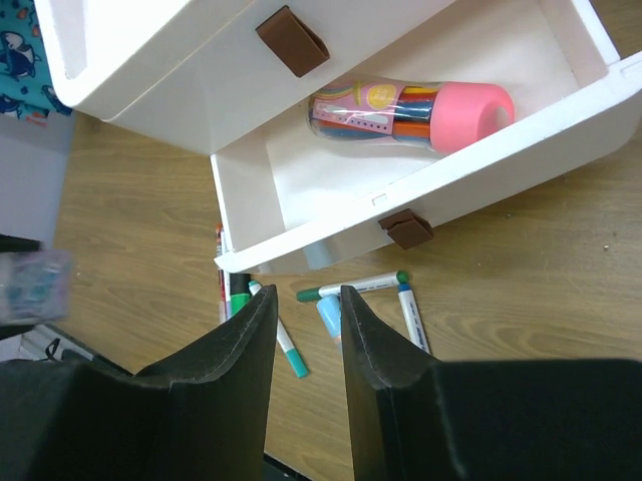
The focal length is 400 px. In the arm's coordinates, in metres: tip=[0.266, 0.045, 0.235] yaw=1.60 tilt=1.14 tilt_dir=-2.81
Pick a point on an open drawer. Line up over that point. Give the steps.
Open drawer: pixel (502, 150)
Where the gripper would land: (463, 302)
Error right in the image ≈ 0.062 m
Error up in the image ≈ 0.067 m
Image right, in the arm's axes = (cos(yaw), sin(yaw)) = (cos(1.60), sin(1.60)) = (-0.029, 1.000)
Image up, in the arm's axes = (-sin(yaw), cos(yaw)) = (-1.000, -0.029)
Move = error right × image right + error up × image up = 0.062 × (-0.029, 1.000) + 0.067 × (-1.000, -0.029) = (-0.069, 0.060) m
Goal = tip + move = (0.266, 0.045) + (-0.069, 0.060) = (0.197, 0.105) m
Distance to move = √((-0.069)² + 0.060²) = 0.091 m
Lined up before the move (within 0.02 m)? 0.091 ≥ 0.02, so no
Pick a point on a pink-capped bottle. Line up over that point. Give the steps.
Pink-capped bottle: pixel (411, 112)
Where the gripper would land: (463, 302)
Error right in the image ≈ 0.011 m, ignoring height (the point only appears left of the landing spot because of the viewpoint)
Error up in the image ≈ 0.112 m
Image right, in the arm's axes = (cos(yaw), sin(yaw)) = (cos(1.60), sin(1.60)) = (-0.029, 1.000)
Image up, in the arm's axes = (-sin(yaw), cos(yaw)) = (-1.000, -0.029)
Move = error right × image right + error up × image up = 0.011 × (-0.029, 1.000) + 0.112 × (-1.000, -0.029) = (-0.112, 0.008) m
Goal = tip + move = (0.266, 0.045) + (-0.112, 0.008) = (0.154, 0.053) m
Distance to move = √((-0.112)² + 0.008²) = 0.112 m
Lined up before the move (within 0.02 m)? 0.112 ≥ 0.02, so no
